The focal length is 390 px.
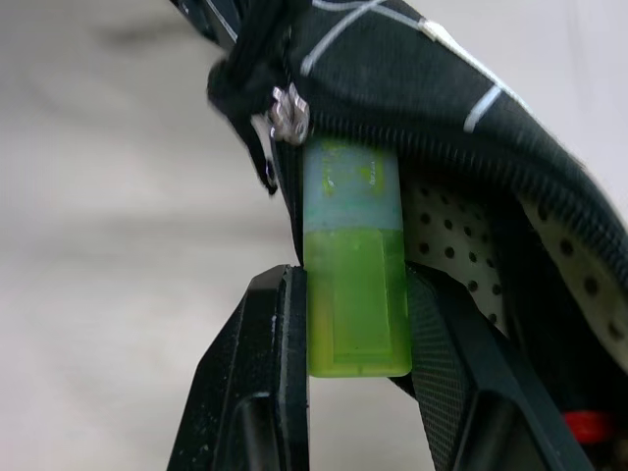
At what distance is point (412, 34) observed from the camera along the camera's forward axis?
90 millimetres

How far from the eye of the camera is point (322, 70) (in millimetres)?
83

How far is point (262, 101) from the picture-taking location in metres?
0.092

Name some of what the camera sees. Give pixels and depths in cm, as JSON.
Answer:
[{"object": "highlighter", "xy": [353, 285], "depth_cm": 8.7}]

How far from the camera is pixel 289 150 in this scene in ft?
0.321

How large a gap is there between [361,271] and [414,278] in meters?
0.012

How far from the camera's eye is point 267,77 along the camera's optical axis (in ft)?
0.290

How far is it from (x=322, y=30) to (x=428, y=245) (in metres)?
0.066

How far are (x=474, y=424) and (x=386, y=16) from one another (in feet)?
0.284

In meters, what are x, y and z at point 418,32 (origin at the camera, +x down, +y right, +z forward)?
(-0.048, 0.026, 0.091)

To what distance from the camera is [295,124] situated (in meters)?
0.093

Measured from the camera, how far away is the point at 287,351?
0.216 feet

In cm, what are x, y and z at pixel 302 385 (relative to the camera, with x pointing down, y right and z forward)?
(2.5, -0.1, 6.3)

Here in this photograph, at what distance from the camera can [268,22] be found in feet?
0.279

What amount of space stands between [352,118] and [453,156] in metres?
0.023
